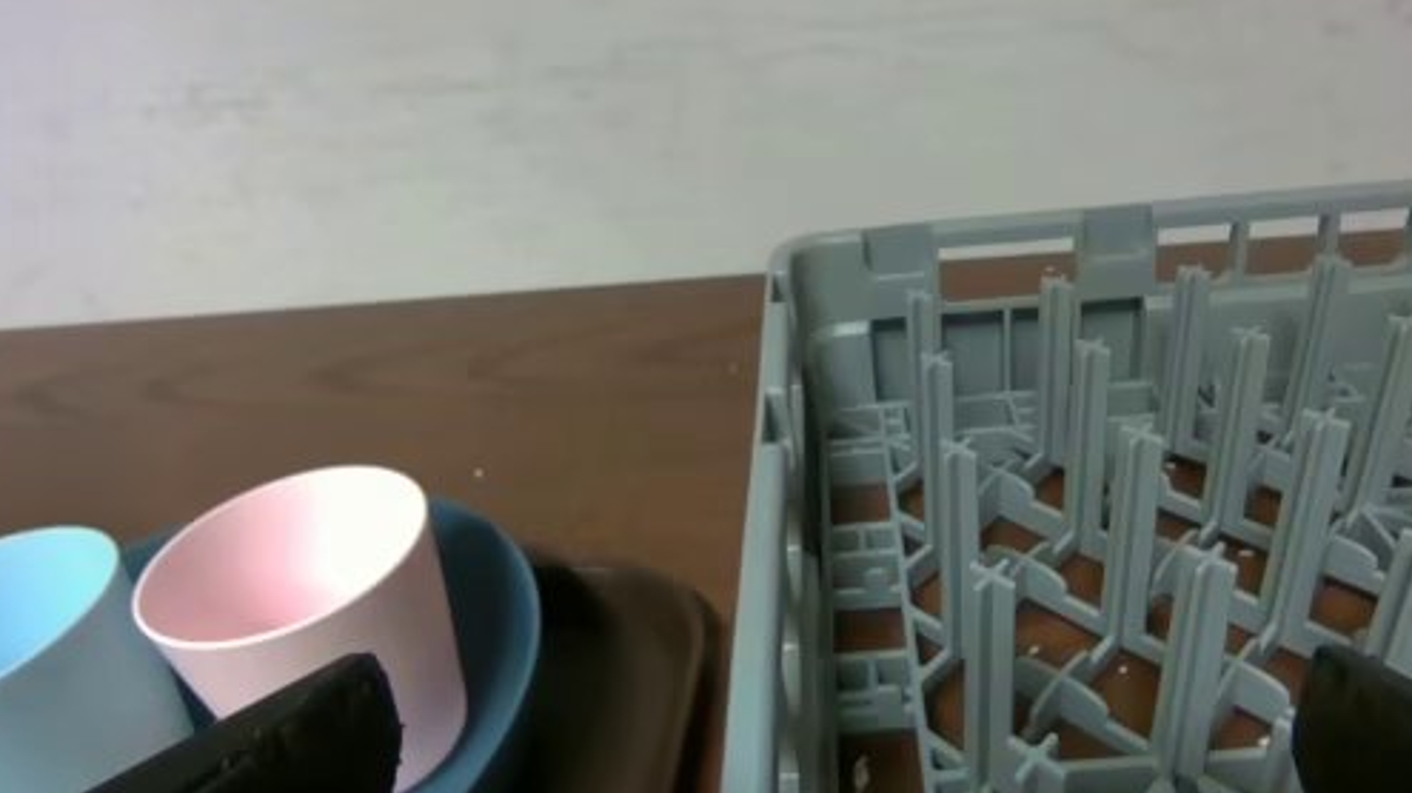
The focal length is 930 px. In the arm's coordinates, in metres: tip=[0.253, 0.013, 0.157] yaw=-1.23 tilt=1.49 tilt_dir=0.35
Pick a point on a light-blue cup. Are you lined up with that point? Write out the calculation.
Light-blue cup: at (49, 697)
Going straight down, the gripper lands: below the image
Offset right in the image ≈ -0.207 m
Offset up in the image ≈ 0.097 m
Image right, in the arm's axes = (cos(yaw), sin(yaw)) = (cos(-1.23), sin(-1.23)) = (0.334, -0.942)
Image up, in the arm's axes = (-sin(yaw), cos(yaw)) = (0.942, 0.334)
Move = offset right * image right + offset up * image up = -0.207 * (0.334, -0.942) + 0.097 * (0.942, 0.334) = (0.022, 0.227) m
Goal = tip + move = (0.253, 0.013) + (0.022, 0.227) = (0.275, 0.240) m
Length of the move = sqrt(0.022^2 + 0.227^2) = 0.228 m
Lined up (within 0.02 m)? 0.228 >= 0.02, so no
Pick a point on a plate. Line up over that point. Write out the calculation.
Plate: at (469, 540)
Going straight down, the gripper lands: below the image
Offset right in the image ≈ -0.138 m
Offset up in the image ≈ 0.187 m
Image right, in the arm's axes = (cos(yaw), sin(yaw)) = (cos(-1.23), sin(-1.23)) = (0.334, -0.942)
Image up, in the arm's axes = (-sin(yaw), cos(yaw)) = (0.942, 0.334)
Move = offset right * image right + offset up * image up = -0.138 * (0.334, -0.942) + 0.187 * (0.942, 0.334) = (0.130, 0.192) m
Goal = tip + move = (0.253, 0.013) + (0.130, 0.192) = (0.383, 0.205) m
Length of the move = sqrt(0.130^2 + 0.192^2) = 0.232 m
Lined up already (within 0.02 m)? 0.232 >= 0.02, so no
